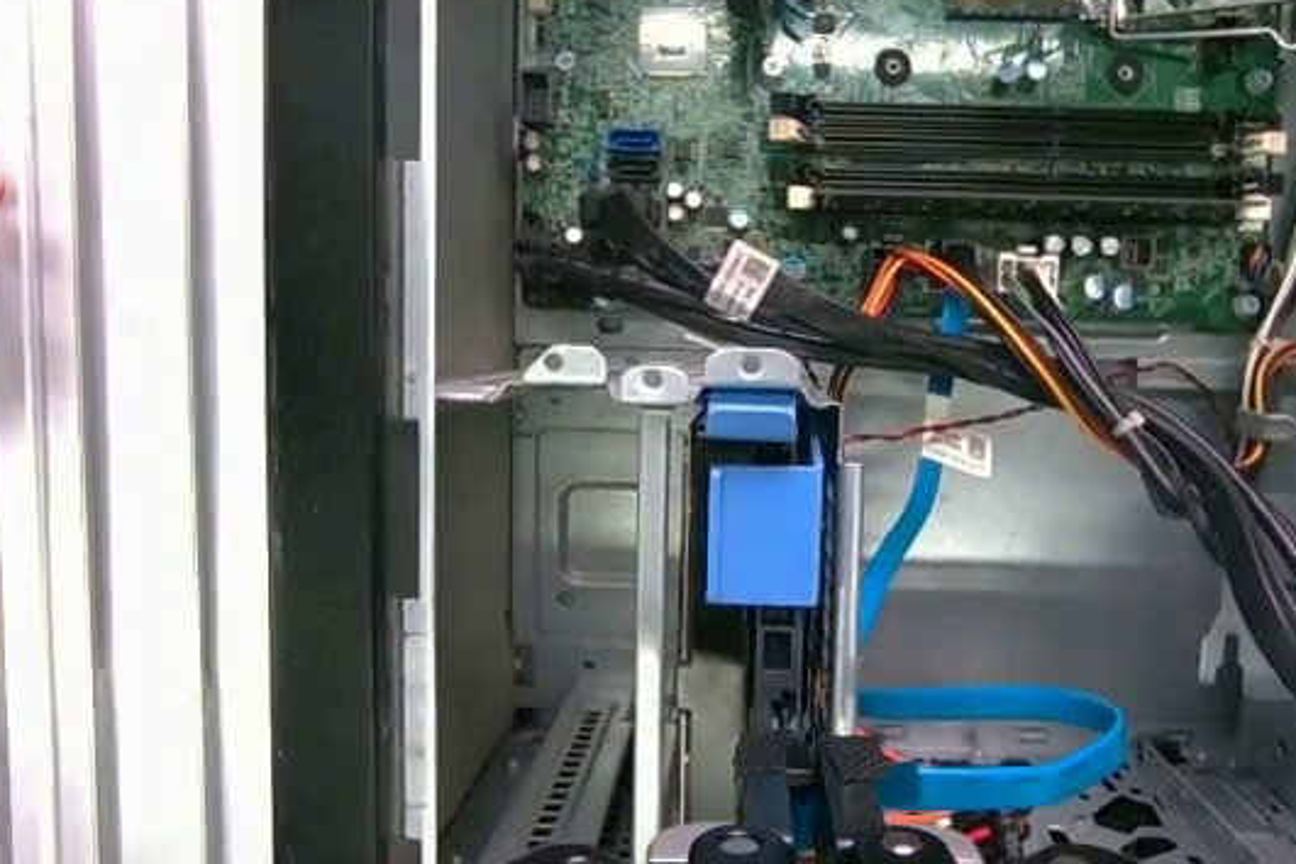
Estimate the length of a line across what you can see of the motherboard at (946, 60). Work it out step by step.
Physical size ~ 24.5 cm
Endpoints: (521, 48), (1277, 71)
Size in the image = sqrt((1277 - 521)**2 + (71 - 48)**2) = 756 px
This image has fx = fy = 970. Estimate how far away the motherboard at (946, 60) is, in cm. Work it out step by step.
Distance = focal length * physical size / size in the image = 970 * 24.5 / 756 = 31.4 cm
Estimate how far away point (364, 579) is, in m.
0.17
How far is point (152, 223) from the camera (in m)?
0.34
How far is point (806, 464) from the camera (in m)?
0.19
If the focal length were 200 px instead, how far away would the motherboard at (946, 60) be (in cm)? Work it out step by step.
Distance = focal length * physical size / size in the image = 200 * 24.5 / 756 = 6.5 cm
